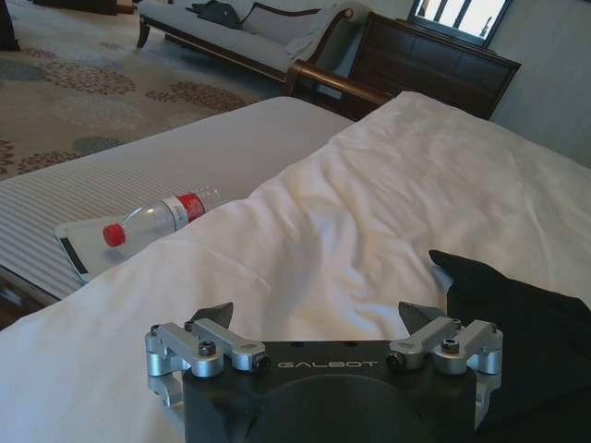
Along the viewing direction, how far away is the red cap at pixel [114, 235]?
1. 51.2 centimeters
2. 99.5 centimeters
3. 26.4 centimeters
1
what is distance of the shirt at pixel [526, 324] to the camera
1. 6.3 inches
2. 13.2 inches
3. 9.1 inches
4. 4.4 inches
2
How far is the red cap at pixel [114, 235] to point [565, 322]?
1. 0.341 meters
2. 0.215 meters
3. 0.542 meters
3
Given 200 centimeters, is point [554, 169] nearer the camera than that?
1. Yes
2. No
1
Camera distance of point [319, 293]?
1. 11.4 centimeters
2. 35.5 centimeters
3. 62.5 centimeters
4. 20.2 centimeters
2
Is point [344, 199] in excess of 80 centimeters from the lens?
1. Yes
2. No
2
